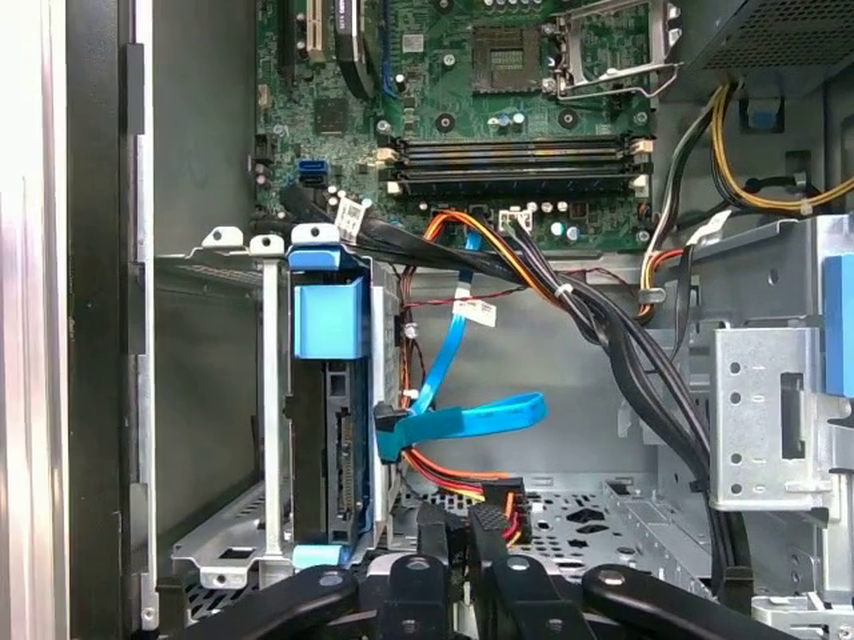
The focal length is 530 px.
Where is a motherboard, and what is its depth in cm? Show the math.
Location: (416, 107)
Endpoints: (258, 126), (651, 126)
Apparent span = 651 - 258 = 393 px
True span: about 24.3 cm
Distance from the camera = focal length * true span / apparent span = 530 * 24.3 / 393 = 32.8 cm
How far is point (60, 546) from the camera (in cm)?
17.6
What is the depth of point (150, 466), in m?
0.182
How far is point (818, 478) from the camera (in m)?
0.172
